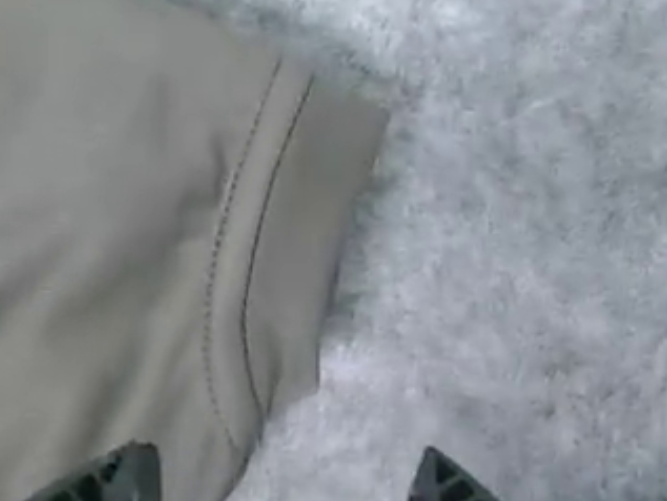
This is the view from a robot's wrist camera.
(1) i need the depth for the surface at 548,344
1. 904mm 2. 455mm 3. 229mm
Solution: 3.
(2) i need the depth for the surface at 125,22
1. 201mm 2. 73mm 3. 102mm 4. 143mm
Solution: 1.
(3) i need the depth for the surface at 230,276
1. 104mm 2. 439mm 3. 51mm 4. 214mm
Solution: 4.
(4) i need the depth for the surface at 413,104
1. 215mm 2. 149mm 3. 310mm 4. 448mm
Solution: 1.
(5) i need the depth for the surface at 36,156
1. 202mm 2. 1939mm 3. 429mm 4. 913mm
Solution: 1.
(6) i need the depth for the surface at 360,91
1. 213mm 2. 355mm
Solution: 1.
